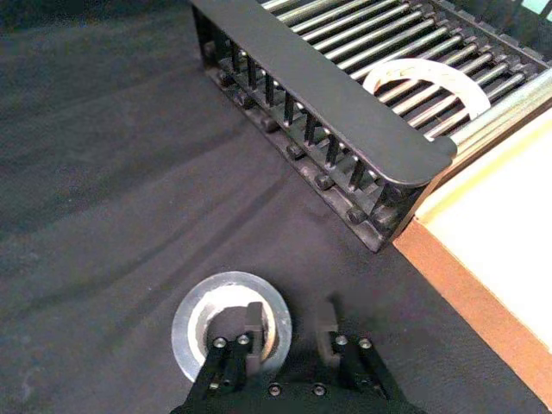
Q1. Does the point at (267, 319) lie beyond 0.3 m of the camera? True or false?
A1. False.

